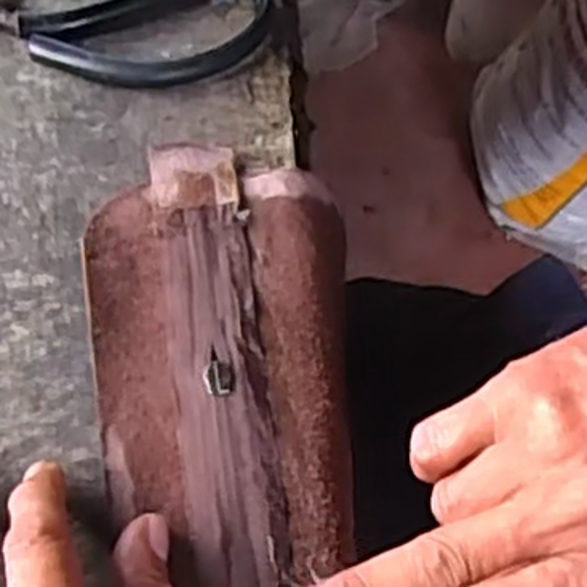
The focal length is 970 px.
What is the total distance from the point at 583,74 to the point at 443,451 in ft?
3.14

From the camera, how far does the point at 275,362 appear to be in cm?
34.1

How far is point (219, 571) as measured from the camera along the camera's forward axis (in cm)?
30.1

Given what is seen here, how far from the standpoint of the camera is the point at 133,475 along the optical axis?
1.039 feet

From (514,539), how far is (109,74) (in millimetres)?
239

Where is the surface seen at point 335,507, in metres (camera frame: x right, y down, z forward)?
(0.014, 0.071, 0.319)

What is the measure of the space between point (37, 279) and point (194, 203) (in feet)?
0.21

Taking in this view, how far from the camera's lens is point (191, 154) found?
15.05 inches

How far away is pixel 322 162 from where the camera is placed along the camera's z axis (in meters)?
1.43

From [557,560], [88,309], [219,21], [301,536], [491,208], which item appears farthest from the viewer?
[491,208]

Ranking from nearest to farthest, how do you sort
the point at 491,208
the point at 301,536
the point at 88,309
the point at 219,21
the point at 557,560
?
the point at 557,560
the point at 301,536
the point at 88,309
the point at 219,21
the point at 491,208

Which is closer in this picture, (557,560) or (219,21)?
(557,560)

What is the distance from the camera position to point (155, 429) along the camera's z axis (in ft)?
1.07

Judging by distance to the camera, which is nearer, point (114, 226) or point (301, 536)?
point (301, 536)

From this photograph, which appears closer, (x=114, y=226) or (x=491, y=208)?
(x=114, y=226)

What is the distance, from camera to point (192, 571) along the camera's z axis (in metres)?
0.30

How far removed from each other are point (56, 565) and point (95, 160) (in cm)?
18.1

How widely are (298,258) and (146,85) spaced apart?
0.320ft

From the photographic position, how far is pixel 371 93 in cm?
149.8

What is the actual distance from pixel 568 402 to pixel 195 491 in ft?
0.39

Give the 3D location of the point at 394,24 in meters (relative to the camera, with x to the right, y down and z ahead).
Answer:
(0.150, -0.401, 1.566)

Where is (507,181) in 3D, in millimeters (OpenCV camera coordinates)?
(286, -146, 1364)

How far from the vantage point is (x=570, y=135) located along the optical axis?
1.24 meters
